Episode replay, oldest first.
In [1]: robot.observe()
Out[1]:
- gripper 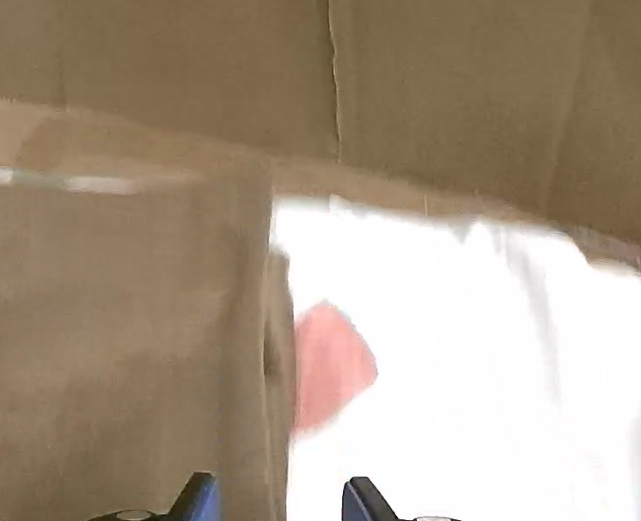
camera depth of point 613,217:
30.5 centimeters
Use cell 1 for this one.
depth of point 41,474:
21.5 centimeters
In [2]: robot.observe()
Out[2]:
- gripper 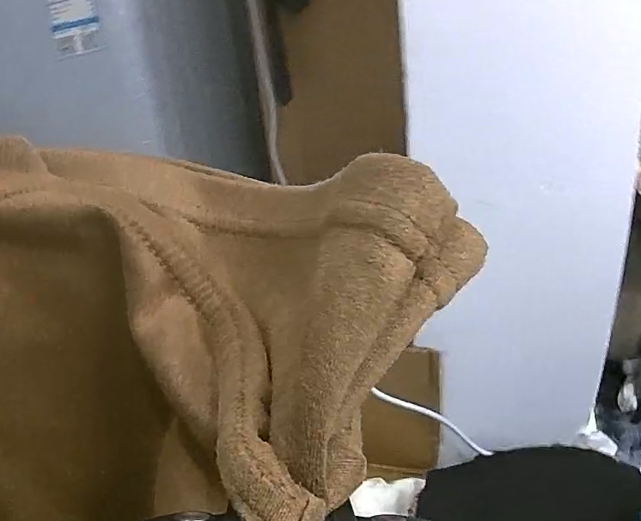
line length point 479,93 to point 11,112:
61.2 centimeters
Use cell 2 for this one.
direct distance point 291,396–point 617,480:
68.4 centimeters
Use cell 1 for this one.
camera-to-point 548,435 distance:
22.4 centimeters
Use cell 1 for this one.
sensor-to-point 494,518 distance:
20.9 centimeters
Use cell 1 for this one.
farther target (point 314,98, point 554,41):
point 314,98
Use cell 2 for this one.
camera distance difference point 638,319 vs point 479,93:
32.5 centimeters
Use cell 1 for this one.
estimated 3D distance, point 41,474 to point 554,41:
27.4 centimeters
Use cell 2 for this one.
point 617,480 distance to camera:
66.5 centimeters
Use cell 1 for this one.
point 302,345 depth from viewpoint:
26.0 centimeters
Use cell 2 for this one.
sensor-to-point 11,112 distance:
80.2 centimeters
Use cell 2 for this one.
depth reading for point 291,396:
12.5 centimeters
